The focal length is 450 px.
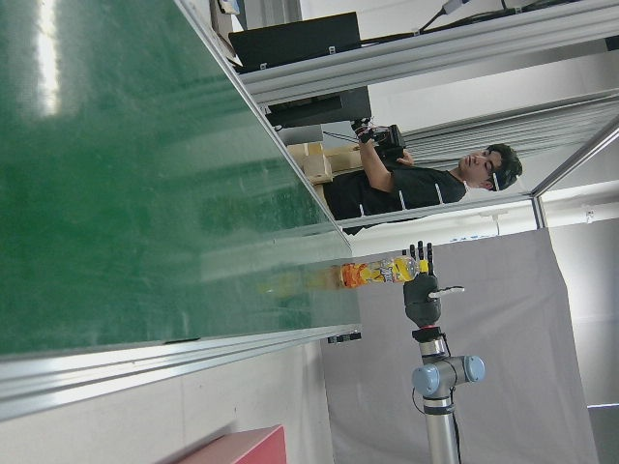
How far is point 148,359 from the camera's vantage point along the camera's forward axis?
22.8 cm

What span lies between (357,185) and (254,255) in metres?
1.631

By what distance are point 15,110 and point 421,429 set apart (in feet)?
5.720

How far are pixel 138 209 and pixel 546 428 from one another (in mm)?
1739

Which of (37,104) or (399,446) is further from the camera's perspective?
(399,446)

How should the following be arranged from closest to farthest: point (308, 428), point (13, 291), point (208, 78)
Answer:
point (13, 291)
point (208, 78)
point (308, 428)

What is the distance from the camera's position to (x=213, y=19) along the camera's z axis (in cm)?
128.2

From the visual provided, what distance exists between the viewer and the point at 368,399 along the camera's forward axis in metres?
1.700

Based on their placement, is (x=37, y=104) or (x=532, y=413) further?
(x=532, y=413)

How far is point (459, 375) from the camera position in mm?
1238

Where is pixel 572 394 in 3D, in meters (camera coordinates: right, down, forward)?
(0.907, 0.567, 1.546)

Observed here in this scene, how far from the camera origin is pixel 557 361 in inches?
62.12

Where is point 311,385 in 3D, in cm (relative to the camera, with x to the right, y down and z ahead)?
(0.3, 52.1, 151.6)

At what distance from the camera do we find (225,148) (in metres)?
0.393

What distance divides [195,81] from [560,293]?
1656 mm

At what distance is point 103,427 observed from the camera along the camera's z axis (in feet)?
1.628

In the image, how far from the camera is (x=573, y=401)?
5.053 ft

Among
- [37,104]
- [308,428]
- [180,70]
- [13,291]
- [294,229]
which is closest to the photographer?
[13,291]

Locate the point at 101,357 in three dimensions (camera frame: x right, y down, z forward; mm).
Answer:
(-91, 54, 193)

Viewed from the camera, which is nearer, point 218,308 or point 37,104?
point 37,104

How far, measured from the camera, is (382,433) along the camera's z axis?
1667 millimetres

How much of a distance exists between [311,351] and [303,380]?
7.83 inches

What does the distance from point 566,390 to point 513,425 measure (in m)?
0.223
